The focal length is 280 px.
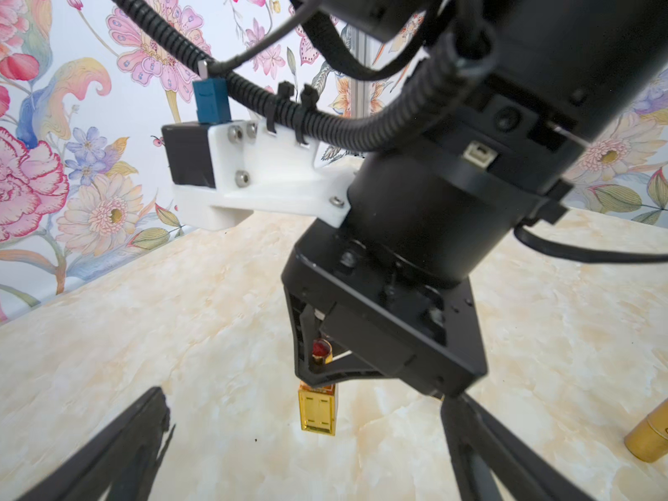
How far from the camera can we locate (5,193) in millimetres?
330

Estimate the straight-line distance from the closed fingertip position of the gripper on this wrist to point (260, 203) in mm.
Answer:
71

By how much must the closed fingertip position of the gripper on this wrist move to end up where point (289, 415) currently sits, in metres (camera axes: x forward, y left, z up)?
(0.168, 0.033, -0.097)

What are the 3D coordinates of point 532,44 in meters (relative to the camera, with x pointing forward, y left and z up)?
(0.064, -0.042, 0.041)

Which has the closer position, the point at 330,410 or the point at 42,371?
the point at 330,410

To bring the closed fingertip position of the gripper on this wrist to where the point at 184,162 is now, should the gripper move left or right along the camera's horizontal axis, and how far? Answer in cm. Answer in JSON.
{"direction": "left", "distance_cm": 5.4}

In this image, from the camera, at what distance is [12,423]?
0.249 meters

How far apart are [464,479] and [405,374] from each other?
0.112ft

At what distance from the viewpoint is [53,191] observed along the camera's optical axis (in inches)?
14.46

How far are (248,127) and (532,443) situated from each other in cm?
31.0

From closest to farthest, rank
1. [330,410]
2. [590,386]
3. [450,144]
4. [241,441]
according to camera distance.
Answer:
[450,144] → [330,410] → [241,441] → [590,386]

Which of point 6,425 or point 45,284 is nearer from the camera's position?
point 6,425

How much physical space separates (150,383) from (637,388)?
47.1 centimetres

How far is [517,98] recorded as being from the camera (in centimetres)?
7.1

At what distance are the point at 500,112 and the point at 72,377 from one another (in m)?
0.428

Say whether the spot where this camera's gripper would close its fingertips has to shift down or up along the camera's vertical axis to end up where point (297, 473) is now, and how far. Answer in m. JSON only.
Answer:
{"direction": "down", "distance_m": 0.121}

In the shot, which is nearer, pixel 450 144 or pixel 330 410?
pixel 450 144

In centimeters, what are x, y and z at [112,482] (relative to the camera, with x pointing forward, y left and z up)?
(6.7, 5.7, -5.5)

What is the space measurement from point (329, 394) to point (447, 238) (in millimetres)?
123

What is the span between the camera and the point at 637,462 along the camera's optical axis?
0.245m

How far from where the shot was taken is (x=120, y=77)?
383 mm

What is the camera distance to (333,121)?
0.100 meters

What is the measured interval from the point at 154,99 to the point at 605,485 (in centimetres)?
65.9

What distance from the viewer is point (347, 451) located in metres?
0.243

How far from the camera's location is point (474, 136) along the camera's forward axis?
7.4cm

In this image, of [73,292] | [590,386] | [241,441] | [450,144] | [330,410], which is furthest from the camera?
[73,292]

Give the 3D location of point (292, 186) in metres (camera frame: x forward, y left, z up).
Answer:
(0.111, 0.017, 0.024)
